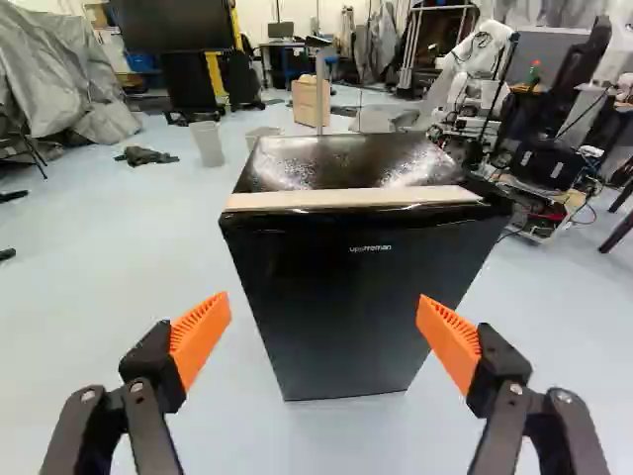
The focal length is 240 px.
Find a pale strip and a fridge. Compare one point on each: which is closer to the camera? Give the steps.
Pale strip: at (351, 198), depth ≈ 40.1 cm
Fridge: at (341, 307), depth ≈ 50.7 cm
Comparison: 40.1 < 50.7
Closer to the camera: pale strip
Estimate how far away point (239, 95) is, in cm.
449.0
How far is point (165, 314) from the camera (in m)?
1.137
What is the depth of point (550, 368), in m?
0.948
